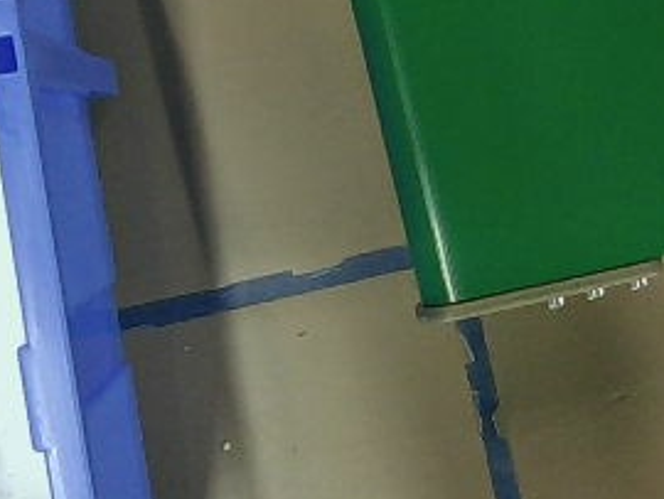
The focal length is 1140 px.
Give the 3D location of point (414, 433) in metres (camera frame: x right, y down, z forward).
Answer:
(0.032, 0.072, 0.454)

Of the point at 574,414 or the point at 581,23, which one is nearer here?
the point at 581,23

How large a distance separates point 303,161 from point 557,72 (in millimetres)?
113

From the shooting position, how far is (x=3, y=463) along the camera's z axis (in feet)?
1.39

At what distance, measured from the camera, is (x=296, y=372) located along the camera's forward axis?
451 millimetres

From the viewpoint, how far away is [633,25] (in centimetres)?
37.2

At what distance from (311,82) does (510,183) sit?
0.10 metres

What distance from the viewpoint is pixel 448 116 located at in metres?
0.37

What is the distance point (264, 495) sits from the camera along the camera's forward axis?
45.5 centimetres

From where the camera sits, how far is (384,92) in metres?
0.38

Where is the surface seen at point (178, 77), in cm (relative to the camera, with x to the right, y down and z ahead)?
(-6.0, -6.7, 44.1)

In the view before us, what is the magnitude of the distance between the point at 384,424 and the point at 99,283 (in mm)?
126

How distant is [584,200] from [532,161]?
2.1 centimetres

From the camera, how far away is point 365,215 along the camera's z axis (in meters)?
0.45

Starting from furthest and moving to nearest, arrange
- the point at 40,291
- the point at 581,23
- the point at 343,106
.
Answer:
the point at 343,106 → the point at 581,23 → the point at 40,291

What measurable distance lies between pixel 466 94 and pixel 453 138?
0.01m

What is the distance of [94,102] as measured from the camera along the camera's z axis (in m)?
0.44

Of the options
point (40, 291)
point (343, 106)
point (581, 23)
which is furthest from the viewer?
point (343, 106)

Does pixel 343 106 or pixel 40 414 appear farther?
pixel 343 106

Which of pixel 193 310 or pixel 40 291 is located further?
pixel 193 310

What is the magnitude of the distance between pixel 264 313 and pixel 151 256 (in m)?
0.05

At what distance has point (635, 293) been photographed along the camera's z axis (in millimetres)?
450

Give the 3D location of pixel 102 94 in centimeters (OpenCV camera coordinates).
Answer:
(-8.5, -5.7, 41.6)
